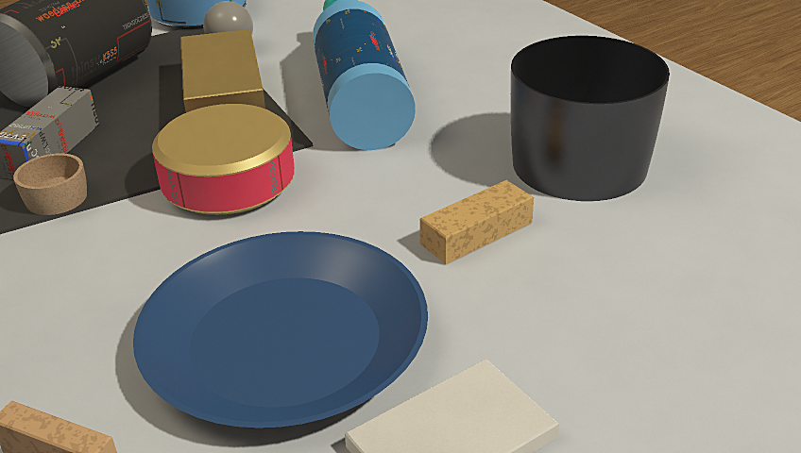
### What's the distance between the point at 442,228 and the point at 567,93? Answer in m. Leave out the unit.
0.166

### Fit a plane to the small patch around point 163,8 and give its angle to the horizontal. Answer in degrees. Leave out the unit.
90

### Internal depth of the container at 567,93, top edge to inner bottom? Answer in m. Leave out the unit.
0.060

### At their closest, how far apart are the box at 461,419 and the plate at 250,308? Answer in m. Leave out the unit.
0.008

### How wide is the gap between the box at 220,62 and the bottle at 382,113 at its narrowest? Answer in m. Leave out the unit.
0.041

